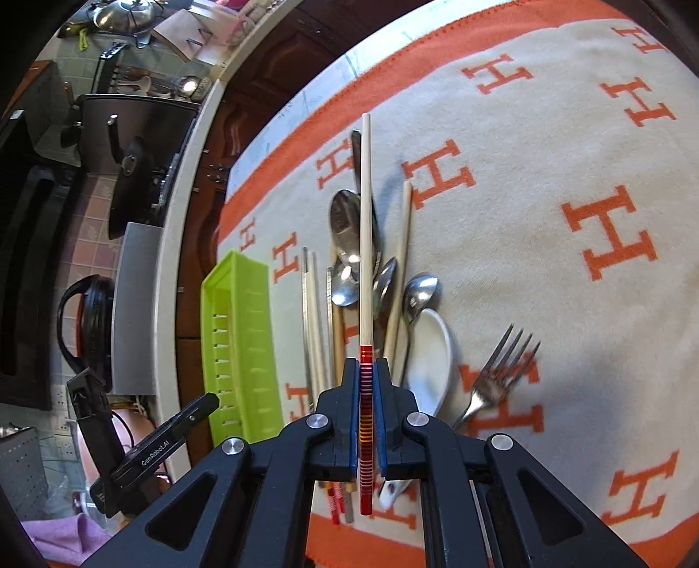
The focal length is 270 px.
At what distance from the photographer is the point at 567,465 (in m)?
0.08

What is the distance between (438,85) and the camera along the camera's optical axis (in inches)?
7.00

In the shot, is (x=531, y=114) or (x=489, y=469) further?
(x=531, y=114)

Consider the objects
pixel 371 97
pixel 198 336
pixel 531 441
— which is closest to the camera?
pixel 531 441

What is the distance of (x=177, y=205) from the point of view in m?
0.48

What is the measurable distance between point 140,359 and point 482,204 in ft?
1.85

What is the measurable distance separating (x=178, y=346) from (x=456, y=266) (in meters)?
0.49

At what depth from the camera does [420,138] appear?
0.18 metres

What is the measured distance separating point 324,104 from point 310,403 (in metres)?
0.34

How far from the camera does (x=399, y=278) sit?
17.4 cm

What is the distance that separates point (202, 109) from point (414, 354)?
0.84 m

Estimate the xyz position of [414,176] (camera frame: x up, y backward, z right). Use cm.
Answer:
(7.8, -18.3, 4.6)

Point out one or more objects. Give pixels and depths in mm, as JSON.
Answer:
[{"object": "fork", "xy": [500, 374], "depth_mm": 124}]

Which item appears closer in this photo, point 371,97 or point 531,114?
point 531,114

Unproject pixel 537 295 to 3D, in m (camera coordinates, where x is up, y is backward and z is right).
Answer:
(-0.005, -0.118, 0.098)

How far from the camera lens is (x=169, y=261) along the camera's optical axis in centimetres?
44.1

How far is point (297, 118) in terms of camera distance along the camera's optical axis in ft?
1.12

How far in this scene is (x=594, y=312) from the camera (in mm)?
94
